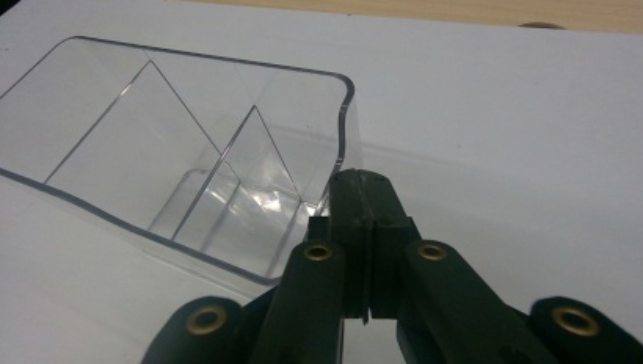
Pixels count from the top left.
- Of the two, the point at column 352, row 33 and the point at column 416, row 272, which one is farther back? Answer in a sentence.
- When the point at column 352, row 33 and the point at column 416, row 272 are compared by camera distance, the farther is the point at column 352, row 33.
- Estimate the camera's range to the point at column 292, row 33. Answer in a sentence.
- The distance between the camera and the point at column 292, row 33 comes out to 28.0 cm.
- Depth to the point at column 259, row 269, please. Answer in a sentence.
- Measured from the camera, the point at column 259, row 269 is 18.2 cm away.
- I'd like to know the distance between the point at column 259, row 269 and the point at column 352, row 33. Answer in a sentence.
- Taking depth into account, the point at column 259, row 269 and the point at column 352, row 33 are 19.2 cm apart.
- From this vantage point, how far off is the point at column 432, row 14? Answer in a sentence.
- The estimated depth of the point at column 432, row 14 from the camera is 29.3 cm.
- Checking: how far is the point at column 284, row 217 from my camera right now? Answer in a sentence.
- The camera sees the point at column 284, row 217 at a depth of 19.6 cm.
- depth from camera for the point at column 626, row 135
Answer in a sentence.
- The point at column 626, row 135 lies at roughly 18.2 cm from the camera.
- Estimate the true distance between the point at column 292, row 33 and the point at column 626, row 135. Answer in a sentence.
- The 3D distance between the point at column 292, row 33 and the point at column 626, row 135 comes to 23.5 cm.
